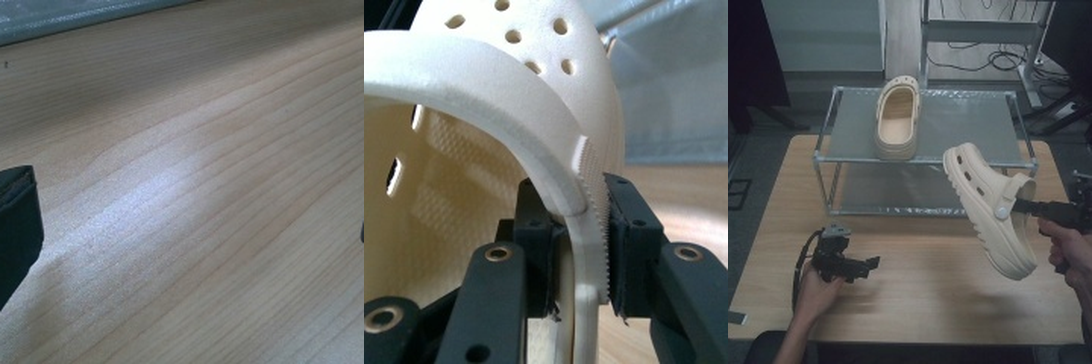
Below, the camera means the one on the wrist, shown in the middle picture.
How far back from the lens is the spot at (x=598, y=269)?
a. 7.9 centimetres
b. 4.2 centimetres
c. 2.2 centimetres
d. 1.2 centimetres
a
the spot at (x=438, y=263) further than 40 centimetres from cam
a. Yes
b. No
b
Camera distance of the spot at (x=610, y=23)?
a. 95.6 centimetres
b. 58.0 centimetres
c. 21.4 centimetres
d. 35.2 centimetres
b
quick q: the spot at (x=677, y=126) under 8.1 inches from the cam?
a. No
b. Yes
a
